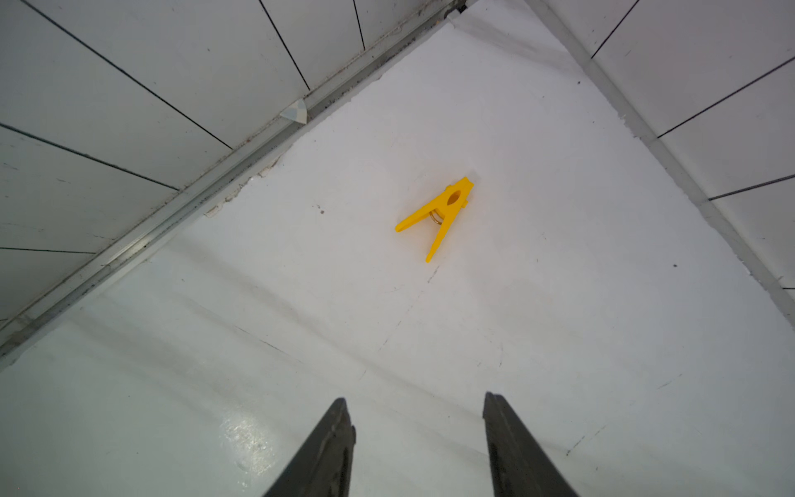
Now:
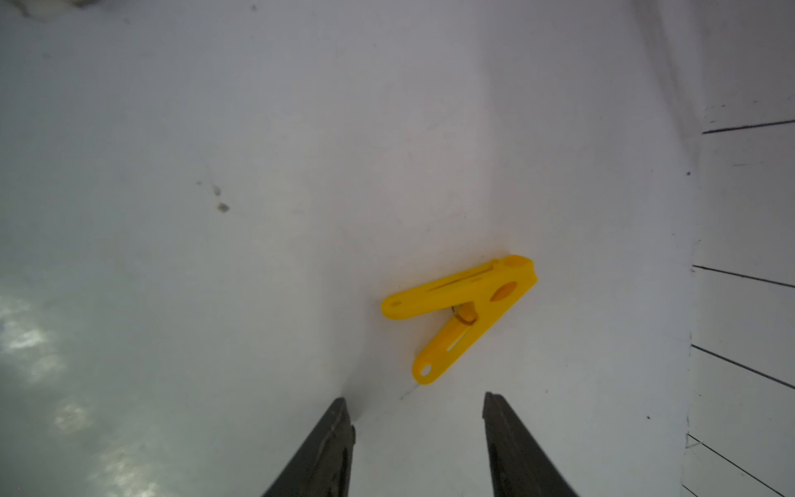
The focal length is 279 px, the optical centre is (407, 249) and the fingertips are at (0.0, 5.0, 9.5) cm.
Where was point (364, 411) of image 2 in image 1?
[405, 295]
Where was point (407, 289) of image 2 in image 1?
[407, 217]
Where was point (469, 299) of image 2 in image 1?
[434, 207]
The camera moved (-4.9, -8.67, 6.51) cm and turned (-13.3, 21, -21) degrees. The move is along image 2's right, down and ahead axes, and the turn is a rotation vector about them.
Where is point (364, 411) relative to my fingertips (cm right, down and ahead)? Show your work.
Match in image 1: (405, 295)
Lens distortion: small
With the camera's turn undone = (405, 295) rotated by (13.3, -21, 21) degrees = (294, 208)
Parallax in y = 208 - 411 = -203 px
Pixels from centre = 208 - 249 = -41 px
Depth = (focal length * move down - pixels from centre * move ahead) / parallax = (279 * (-8.67) - (-41) * 6.51) / (-203) = (-2418.93 - (-266.91)) / (-203) = -2152.02 / (-203) = 10.6 cm
Right of the camera ~ -1.7 cm
Down from the camera ~ 5.8 cm
From the fingertips = (right, down, depth) - fingertips = (-1.7, 5.8, 10.6) - (0.0, 5.0, 9.5) = (-1.7, 0.8, 1.1) cm
Would the fingertips close on that exact spot? maybe
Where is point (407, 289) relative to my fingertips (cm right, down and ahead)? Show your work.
Match in image 1: (407, 217)
Lens distortion: small
With the camera's turn undone = (407, 217) rotated by (13.3, -21, 21) degrees = (325, 127)
Parallax in y = 127 - 289 = -162 px
Pixels from centre = 127 - 249 = -122 px
Depth = (focal length * move down - pixels from centre * move ahead) / parallax = (279 * (-8.67) - (-122) * 6.51) / (-162) = (-2418.93 - (-794.22)) / (-162) = -1624.71 / (-162) = 10.0 cm
Right of the camera = (x - centre x) * depth / focal length = (407 - 407) * 10.0 / 279 = 0.0 cm
Down from the camera = (y - centre y) * depth / focal length = (289 - 249) * 10.0 / 279 = 1.4 cm
From the fingertips = (right, down, depth) - fingertips = (0.0, 1.4, 10.0) - (0.0, 5.0, 9.5) = (0.0, -3.6, 0.5) cm
Would the fingertips close on that exact spot? no
